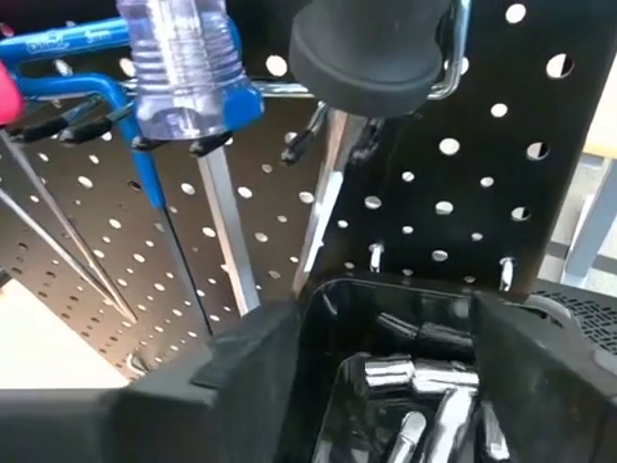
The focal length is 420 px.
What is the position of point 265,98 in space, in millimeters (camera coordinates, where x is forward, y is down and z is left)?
(130, -41, 13)

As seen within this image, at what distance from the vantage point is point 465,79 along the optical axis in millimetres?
106

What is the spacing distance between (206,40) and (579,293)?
0.796 meters

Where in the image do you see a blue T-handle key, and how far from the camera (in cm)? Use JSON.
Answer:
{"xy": [62, 89], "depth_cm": 12.8}

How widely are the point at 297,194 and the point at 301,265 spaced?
0.031 metres

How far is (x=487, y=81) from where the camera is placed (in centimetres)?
10.5

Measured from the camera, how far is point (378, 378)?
171mm

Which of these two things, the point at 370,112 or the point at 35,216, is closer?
the point at 370,112

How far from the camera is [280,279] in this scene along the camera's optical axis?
201mm

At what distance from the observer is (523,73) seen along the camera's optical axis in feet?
0.330

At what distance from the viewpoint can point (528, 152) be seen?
0.379 ft

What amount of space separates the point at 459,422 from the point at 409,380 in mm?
25

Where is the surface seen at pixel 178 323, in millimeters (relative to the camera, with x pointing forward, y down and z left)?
(270, 58, 82)

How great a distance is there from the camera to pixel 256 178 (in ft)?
0.516

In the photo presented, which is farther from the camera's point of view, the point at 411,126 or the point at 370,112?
the point at 411,126

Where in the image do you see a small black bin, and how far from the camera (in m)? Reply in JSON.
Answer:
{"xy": [428, 341], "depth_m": 0.172}

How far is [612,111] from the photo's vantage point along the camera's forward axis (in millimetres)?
647

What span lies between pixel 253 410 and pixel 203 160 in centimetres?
6.3

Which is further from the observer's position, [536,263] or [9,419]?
[536,263]
